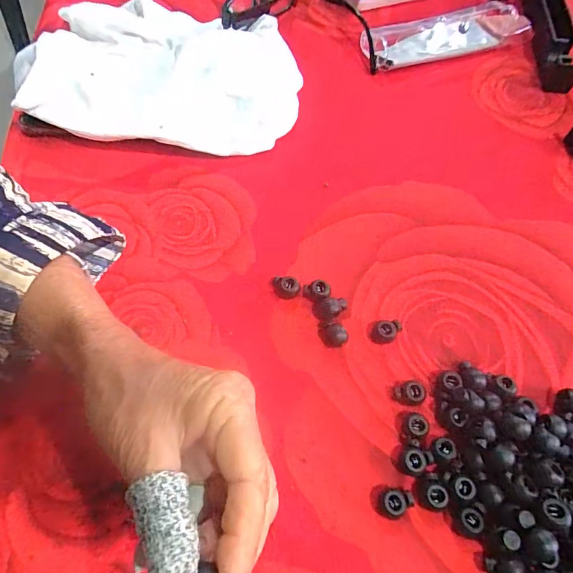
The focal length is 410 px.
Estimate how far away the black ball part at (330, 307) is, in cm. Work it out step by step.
Opposite edges: (312, 308), (347, 308)
True size: about 2.3 cm
Size in the image = 347 - 312 = 35 px
Distance = focal length * true size / size in the image = 410 * 2.3 / 35 = 26.9 cm
